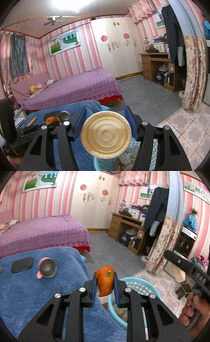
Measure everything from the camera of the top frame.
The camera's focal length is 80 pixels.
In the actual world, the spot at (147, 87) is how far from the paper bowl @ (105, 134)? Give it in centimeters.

about 180.0 centimeters

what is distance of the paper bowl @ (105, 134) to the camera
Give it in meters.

about 0.082 meters

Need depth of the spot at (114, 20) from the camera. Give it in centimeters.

about 200.5 centimeters

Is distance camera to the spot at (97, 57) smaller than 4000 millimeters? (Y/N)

Y

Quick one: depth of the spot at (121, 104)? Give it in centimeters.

about 132.4 centimeters

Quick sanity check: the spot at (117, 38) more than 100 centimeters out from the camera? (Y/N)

Y

